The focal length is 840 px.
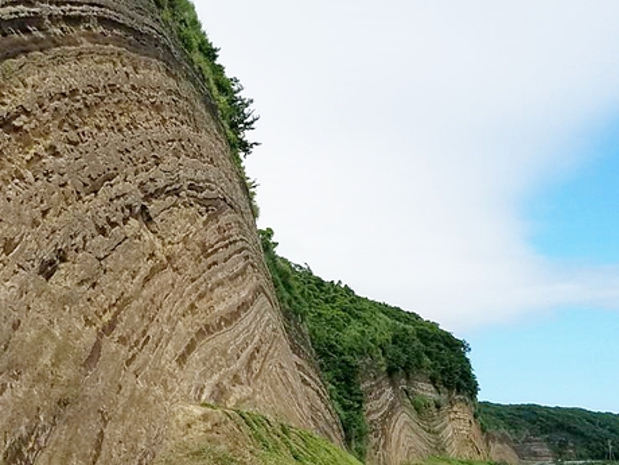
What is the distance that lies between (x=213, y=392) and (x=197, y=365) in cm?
63

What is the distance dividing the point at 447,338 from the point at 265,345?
43.2m

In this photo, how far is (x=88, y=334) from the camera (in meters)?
13.4

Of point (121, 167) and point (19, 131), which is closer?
point (19, 131)

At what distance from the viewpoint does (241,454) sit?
1500 centimetres

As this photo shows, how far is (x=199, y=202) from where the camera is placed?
62.2ft

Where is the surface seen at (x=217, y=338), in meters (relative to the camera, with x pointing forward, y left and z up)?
(17.71, 1.96, -2.26)

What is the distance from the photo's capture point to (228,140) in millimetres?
23660

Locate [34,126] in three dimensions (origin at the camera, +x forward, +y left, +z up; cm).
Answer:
(1372, 455, 176)

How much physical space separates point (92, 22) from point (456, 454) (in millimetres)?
45989

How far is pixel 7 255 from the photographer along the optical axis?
40.4 ft

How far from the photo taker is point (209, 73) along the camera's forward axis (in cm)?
2429

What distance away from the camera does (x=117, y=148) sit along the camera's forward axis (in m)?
15.9

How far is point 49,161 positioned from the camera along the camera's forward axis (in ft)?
45.1

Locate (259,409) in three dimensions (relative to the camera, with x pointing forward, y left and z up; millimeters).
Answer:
(17963, 1089, -3786)

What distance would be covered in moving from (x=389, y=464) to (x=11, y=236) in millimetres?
33789

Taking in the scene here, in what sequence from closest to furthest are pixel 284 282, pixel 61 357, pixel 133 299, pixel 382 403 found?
1. pixel 61 357
2. pixel 133 299
3. pixel 284 282
4. pixel 382 403

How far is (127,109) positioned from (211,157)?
3965 mm

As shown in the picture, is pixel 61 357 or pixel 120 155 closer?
pixel 61 357

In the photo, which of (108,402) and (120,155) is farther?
(120,155)

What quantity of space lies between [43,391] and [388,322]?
137 feet

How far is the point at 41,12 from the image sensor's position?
580 inches

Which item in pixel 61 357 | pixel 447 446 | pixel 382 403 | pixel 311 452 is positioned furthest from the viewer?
pixel 447 446
